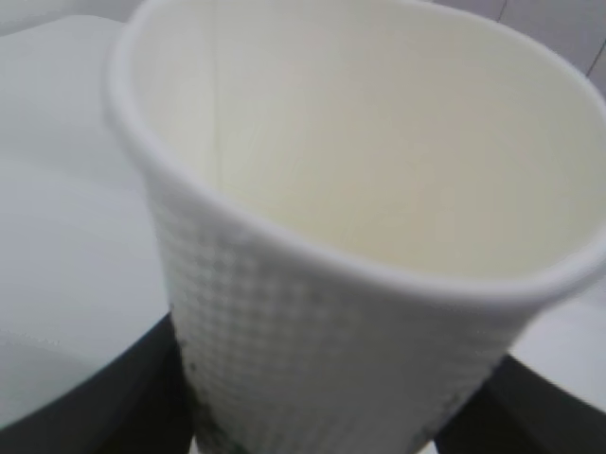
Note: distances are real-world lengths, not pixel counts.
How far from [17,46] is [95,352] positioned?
1.169ft

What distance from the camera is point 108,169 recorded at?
297 mm

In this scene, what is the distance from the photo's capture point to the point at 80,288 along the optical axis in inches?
8.49

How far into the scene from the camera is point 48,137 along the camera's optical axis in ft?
1.030

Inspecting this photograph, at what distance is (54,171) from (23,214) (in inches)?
1.76

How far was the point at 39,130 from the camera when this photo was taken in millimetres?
318

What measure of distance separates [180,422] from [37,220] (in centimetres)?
19.9

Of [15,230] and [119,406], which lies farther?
[15,230]

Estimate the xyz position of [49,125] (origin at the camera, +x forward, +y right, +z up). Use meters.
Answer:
(0.328, -0.177, 0.060)

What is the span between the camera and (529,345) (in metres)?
0.239

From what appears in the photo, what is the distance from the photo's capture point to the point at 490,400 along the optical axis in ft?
0.237

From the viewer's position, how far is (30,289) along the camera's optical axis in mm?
210

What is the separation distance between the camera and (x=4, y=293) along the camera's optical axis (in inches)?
8.09

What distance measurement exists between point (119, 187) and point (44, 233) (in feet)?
0.180

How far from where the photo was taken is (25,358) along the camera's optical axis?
0.182 meters

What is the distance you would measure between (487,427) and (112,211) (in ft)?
0.781

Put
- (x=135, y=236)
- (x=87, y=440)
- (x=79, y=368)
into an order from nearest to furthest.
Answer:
(x=87, y=440) → (x=79, y=368) → (x=135, y=236)

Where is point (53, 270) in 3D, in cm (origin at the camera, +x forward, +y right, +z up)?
(22.1, -11.7, -2.8)

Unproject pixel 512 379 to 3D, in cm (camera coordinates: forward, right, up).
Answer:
(7.6, 3.4, -2.7)

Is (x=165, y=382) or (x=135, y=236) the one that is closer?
(x=165, y=382)

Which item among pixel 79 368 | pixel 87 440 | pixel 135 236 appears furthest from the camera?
pixel 135 236

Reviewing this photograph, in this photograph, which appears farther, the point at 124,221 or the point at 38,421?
the point at 124,221

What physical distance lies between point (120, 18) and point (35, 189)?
1.123ft
